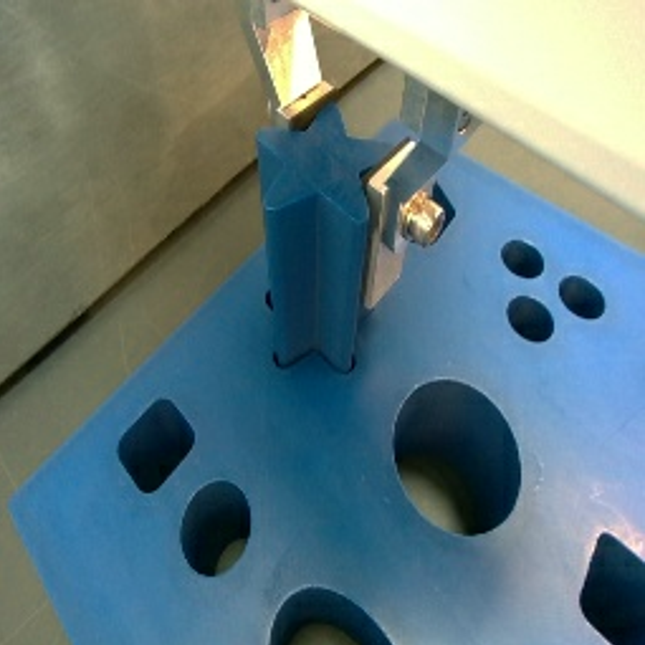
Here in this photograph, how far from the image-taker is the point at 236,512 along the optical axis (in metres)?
0.145

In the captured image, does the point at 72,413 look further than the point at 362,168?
Yes

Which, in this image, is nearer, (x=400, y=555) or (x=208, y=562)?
(x=400, y=555)

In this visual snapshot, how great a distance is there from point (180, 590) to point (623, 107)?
13.5cm

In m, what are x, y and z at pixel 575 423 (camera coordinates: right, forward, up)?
(0.090, 0.141, -0.027)

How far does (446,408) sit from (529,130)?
0.104m

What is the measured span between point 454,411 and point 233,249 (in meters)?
0.161

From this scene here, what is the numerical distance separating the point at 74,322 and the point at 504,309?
0.763 ft

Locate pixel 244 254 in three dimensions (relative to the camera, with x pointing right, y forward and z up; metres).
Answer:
(-0.051, 0.257, 0.033)

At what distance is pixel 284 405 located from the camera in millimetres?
145

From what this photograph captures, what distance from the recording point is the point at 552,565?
0.119m

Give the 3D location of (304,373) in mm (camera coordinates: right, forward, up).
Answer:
(-7, 151, -14)

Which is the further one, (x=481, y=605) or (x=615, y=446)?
(x=615, y=446)

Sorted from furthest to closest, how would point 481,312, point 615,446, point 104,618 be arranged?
point 481,312 → point 615,446 → point 104,618

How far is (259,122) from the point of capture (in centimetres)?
29.7

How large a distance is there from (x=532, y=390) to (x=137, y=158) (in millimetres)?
239

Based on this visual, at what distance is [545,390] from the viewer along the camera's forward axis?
14.8 cm

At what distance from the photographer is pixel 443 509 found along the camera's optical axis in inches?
6.68

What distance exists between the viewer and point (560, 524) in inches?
4.90

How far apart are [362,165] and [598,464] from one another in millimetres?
109

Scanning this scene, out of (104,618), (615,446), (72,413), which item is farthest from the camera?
(72,413)

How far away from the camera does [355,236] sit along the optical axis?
0.114 metres

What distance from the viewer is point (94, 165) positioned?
0.232 metres
